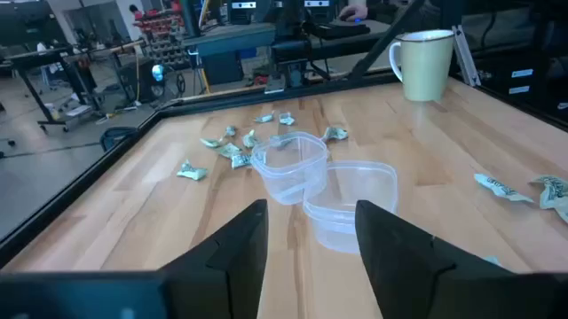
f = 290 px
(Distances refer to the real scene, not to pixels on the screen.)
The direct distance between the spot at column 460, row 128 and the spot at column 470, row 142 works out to 1.2 inches.
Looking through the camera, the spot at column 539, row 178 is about 9.8 inches away.
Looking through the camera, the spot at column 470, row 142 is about 12.3 inches away.
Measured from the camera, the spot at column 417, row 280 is 2.6 inches away.
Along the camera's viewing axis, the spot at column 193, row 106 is 20.6 inches out.
